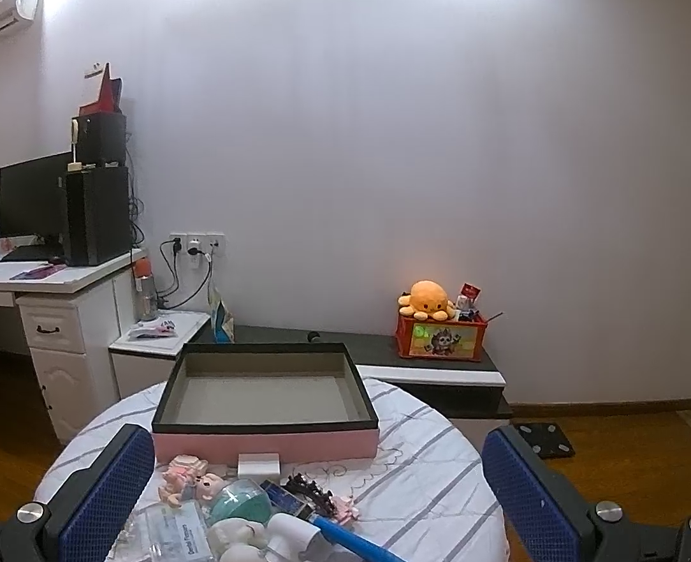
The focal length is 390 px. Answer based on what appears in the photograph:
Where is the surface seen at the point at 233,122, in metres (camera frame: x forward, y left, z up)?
(1.439, 0.434, 0.641)

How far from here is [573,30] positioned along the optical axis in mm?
1305

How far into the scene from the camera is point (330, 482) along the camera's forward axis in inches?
16.41

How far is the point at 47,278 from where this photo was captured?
1.083 metres

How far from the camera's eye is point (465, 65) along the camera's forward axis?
1374 mm

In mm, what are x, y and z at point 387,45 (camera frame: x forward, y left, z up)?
(1360, -181, 941)

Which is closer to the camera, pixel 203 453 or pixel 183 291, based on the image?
pixel 203 453

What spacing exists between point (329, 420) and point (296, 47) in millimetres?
1410

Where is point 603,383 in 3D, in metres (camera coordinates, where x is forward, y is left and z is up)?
(1.715, -1.394, -0.505)

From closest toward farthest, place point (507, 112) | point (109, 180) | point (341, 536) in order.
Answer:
point (341, 536), point (109, 180), point (507, 112)

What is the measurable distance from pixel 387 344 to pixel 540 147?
1.063 metres

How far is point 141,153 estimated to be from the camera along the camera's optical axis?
57.47 inches

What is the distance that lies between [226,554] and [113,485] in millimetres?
269

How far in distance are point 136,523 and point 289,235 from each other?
1321 millimetres

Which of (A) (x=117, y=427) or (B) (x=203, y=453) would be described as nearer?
(B) (x=203, y=453)

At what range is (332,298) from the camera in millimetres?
1620

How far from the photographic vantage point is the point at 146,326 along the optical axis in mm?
1393

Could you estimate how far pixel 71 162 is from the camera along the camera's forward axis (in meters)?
1.243

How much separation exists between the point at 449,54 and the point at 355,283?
1.039m

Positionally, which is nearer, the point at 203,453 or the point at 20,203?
the point at 203,453

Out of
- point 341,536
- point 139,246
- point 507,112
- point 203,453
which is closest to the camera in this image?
point 341,536

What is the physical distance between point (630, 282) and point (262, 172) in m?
1.791

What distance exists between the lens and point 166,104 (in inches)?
55.48
